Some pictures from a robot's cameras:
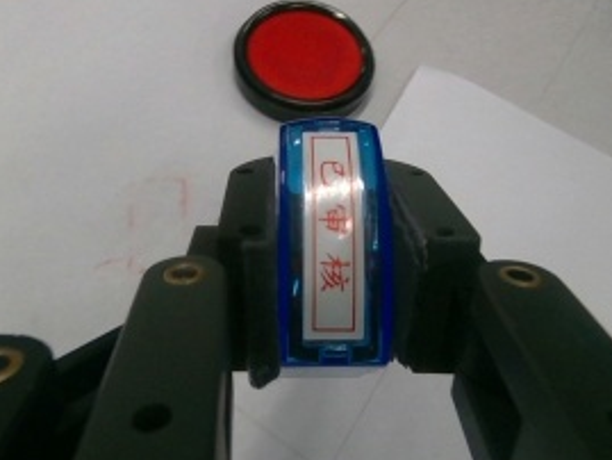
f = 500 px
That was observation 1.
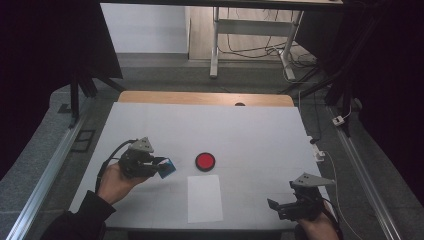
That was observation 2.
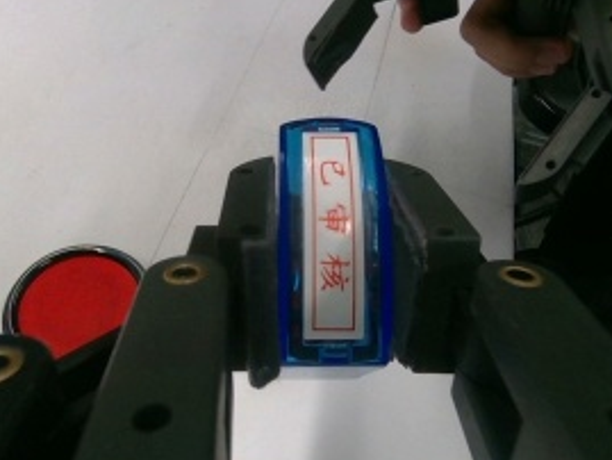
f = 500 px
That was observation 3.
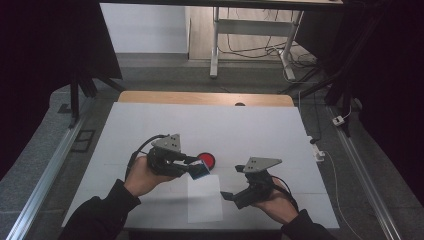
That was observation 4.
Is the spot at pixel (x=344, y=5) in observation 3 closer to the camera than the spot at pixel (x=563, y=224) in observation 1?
yes
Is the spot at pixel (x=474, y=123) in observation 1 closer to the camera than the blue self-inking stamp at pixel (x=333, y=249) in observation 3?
no
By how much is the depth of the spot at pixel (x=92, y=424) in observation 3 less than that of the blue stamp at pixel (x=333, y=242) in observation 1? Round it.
5cm
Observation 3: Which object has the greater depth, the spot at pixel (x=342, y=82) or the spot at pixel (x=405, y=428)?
the spot at pixel (x=342, y=82)
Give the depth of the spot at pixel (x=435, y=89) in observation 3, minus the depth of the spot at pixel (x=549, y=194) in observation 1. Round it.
14cm
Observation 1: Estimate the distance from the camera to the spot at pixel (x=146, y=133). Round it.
23cm
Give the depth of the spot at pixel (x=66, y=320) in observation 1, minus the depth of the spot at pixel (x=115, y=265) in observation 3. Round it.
-6cm
